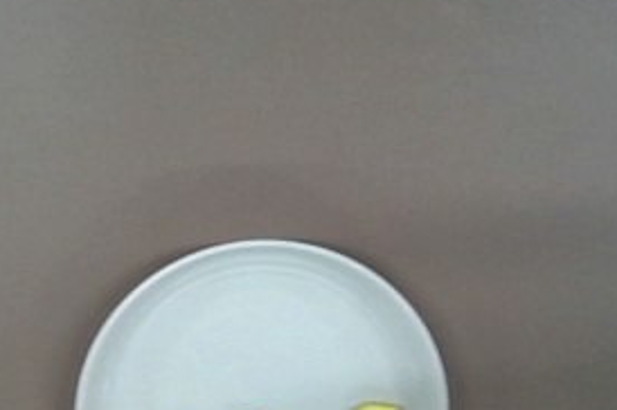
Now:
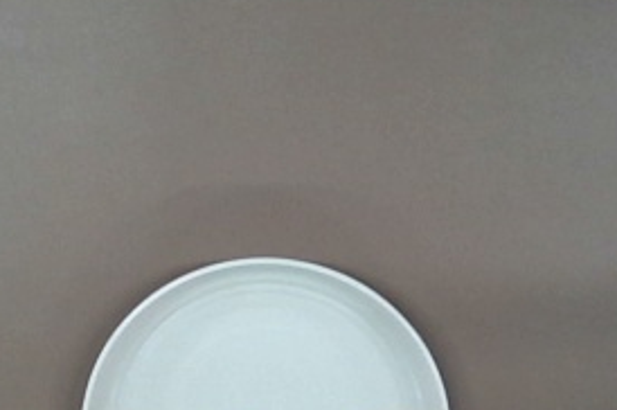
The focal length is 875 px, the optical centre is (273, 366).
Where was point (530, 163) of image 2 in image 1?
[511, 127]
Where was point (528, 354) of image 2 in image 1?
[516, 318]
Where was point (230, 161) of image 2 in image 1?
[210, 141]
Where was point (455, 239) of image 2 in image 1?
[441, 208]
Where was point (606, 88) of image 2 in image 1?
[583, 48]
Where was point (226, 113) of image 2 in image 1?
[202, 93]
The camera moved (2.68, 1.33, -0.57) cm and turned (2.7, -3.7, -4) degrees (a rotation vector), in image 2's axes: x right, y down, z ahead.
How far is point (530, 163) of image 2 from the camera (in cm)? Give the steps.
Same point in image 1: (511, 127)
Lens distortion: small
With the camera's turn undone = (511, 127) rotated by (-2.7, 3.7, 4) degrees = (585, 186)
Parallax in x = 585 − 530 = 55 px
Pixels from centre = 585 − 273 = 312 px
Depth = (focal length × move right − pixels from centre × move ahead) ÷ parallax = (875 × 2.68 − 312 × (-0.57)) ÷ 55 = (2345 − (-177.84)) ÷ 55 = 2522.84 ÷ 55 = 45.9 cm
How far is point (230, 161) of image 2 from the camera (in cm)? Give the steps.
Same point in image 1: (210, 141)
Lens distortion: small
With the camera's turn undone = (210, 141) rotated by (-2.7, 3.7, 4) degrees = (281, 183)
Parallax in x = 281 − 230 = 51 px
Pixels from centre = 281 − 273 = 8 px
Depth = (focal length × move right − pixels from centre × move ahead) ÷ parallax = (875 × 2.68 − 8 × (-0.57)) ÷ 51 = (2345 − (-4.56)) ÷ 51 = 2349.56 ÷ 51 = 46.1 cm
